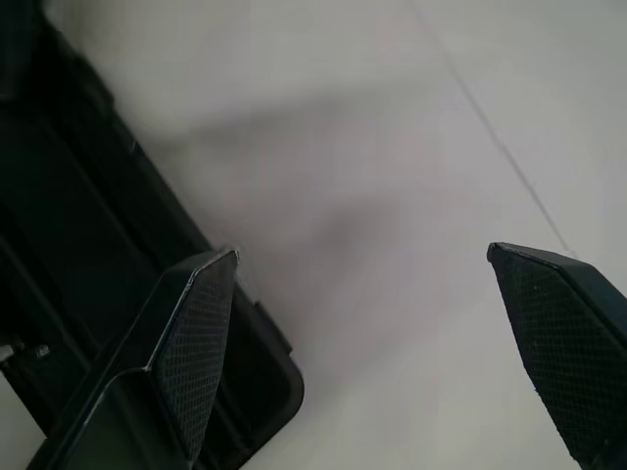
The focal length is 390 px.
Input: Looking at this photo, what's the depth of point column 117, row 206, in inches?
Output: 6.7
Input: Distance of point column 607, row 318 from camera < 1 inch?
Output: no
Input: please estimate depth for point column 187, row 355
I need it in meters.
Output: 0.067
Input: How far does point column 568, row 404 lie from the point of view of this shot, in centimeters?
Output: 6.9
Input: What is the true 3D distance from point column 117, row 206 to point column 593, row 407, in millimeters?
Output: 175
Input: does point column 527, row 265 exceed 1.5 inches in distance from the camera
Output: yes
